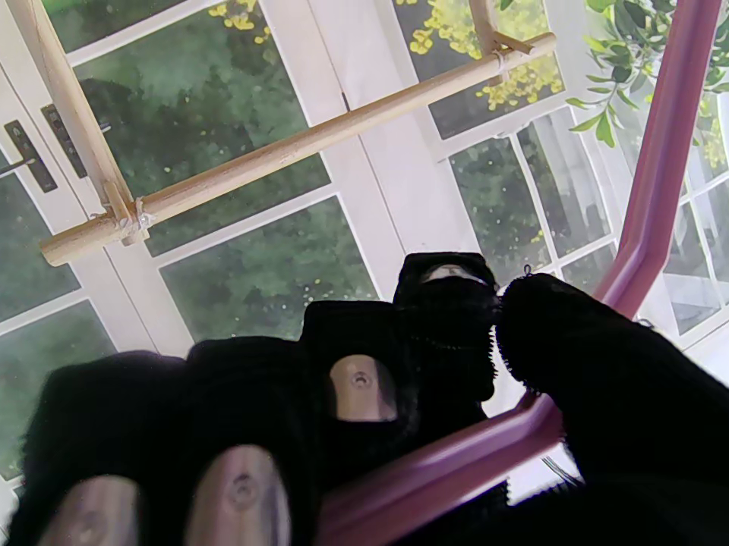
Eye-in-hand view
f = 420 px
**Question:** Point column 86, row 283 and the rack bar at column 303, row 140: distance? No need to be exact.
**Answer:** ~351 millimeters

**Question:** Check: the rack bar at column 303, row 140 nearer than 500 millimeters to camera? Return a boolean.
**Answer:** True

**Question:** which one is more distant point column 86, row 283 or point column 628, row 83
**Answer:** Point column 628, row 83 is the farther one.

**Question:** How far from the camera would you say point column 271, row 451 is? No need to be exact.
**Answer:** Its depth is about 53 millimeters.

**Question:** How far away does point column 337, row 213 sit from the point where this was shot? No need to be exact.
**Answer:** Close to 491 millimeters.

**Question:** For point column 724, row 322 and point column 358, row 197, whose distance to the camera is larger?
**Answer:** Point column 724, row 322 lies farther out.

